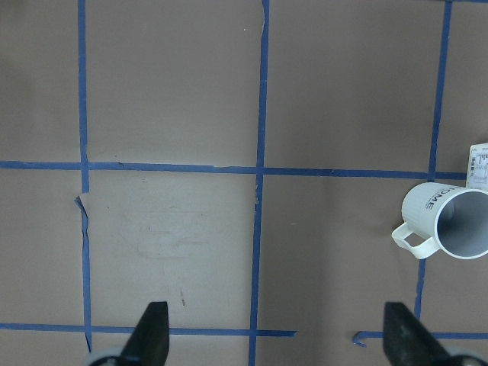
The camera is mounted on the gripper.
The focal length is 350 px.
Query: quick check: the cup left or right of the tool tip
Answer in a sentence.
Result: To line up with the cup, the gripper must shift right.
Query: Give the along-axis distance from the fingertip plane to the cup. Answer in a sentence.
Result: Only counting the approach direction, the cup is forward of the fingertip plane by 33.9 centimeters.
